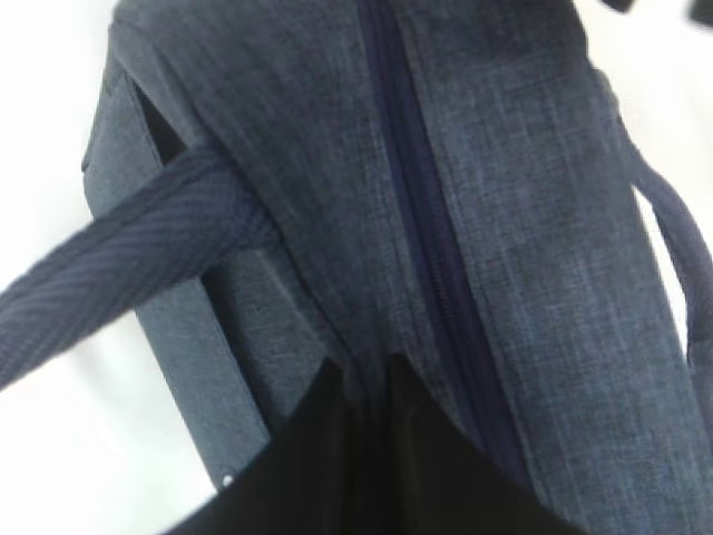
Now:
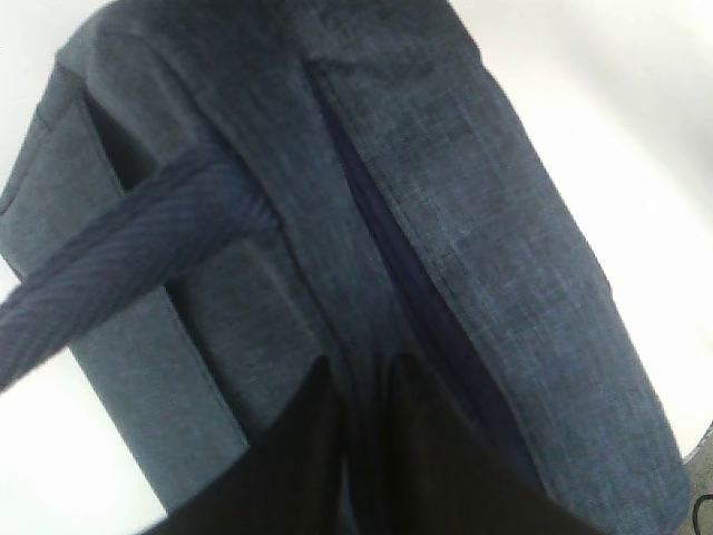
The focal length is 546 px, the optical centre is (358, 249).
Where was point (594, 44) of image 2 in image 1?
out of view
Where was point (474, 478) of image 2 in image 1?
on the gripper
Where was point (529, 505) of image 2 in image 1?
on the gripper
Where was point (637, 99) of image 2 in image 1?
out of view
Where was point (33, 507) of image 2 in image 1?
[146, 443]
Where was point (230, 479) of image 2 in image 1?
on the gripper
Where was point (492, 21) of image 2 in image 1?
[658, 80]
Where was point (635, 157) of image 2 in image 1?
out of view
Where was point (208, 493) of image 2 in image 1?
on the gripper
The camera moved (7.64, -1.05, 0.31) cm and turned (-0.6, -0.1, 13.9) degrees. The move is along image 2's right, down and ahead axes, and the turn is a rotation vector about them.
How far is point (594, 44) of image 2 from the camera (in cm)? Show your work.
In image 1: out of view, so can't triangulate
Depth ≈ 37.8 cm
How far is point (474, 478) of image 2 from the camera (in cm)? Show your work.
In image 1: it moves with the camera, so can't triangulate
Depth ≈ 7.3 cm
